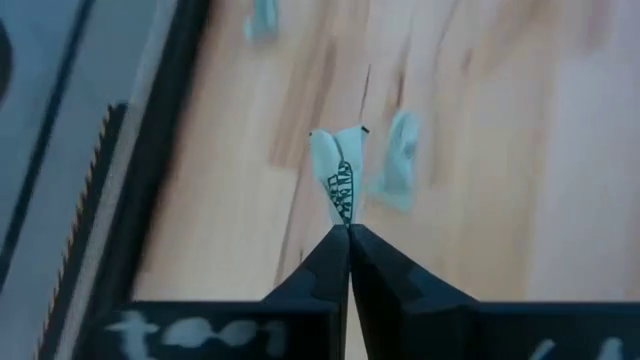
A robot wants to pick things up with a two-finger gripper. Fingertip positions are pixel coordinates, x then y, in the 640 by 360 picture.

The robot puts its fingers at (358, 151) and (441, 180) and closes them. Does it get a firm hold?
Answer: Yes

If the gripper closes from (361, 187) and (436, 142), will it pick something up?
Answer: No

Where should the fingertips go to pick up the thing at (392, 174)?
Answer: [[367, 146], [435, 167]]

